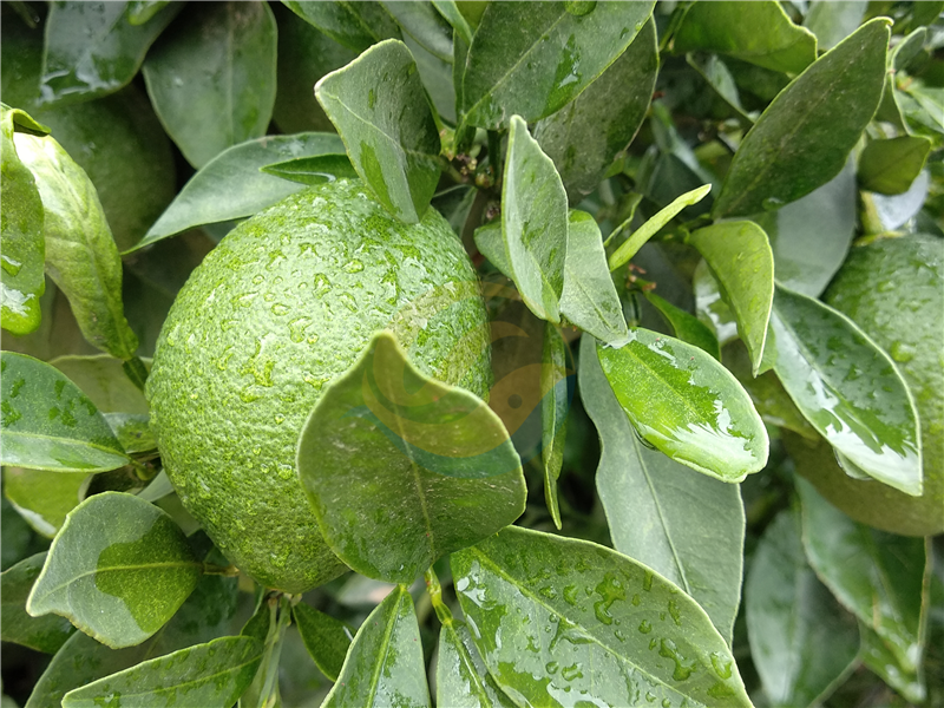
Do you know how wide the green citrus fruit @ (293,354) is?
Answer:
roughly 6.7 cm
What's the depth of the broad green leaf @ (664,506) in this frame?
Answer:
The camera is 19.3 cm from the broad green leaf @ (664,506).
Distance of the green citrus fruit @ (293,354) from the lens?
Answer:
15.5 cm, roughly.
